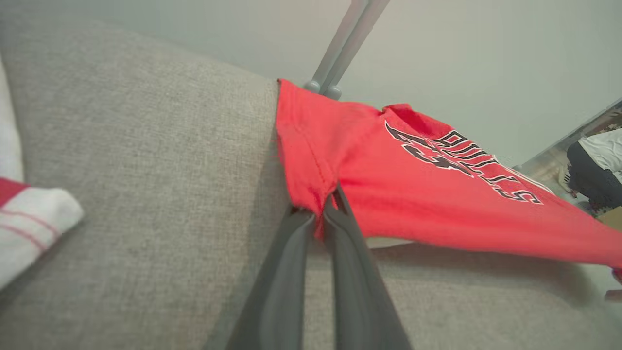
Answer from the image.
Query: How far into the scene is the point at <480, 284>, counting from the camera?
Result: About 0.164 m
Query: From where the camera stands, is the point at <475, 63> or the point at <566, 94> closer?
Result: The point at <475, 63>
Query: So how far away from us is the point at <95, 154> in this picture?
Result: About 0.106 m
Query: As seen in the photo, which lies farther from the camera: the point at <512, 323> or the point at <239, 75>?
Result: The point at <239, 75>
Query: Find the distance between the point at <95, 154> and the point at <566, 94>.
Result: About 1.093 m
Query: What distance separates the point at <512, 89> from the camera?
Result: About 0.664 m
